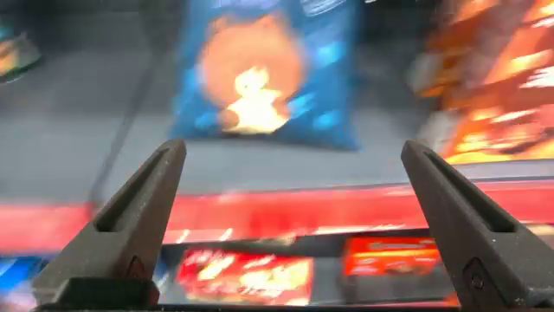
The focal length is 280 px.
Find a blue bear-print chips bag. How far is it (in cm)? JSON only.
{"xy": [266, 55], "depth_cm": 23.1}
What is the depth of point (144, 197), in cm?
8.7
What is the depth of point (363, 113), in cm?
34.1
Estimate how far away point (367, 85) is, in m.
0.381
